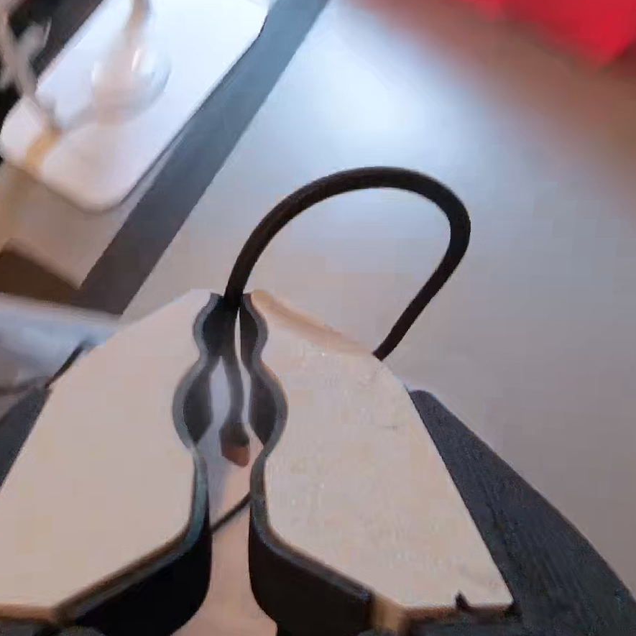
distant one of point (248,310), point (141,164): point (141,164)
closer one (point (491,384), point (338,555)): point (338,555)
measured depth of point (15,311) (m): 0.299
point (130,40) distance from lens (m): 0.501
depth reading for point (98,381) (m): 0.091
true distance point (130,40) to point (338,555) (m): 0.539
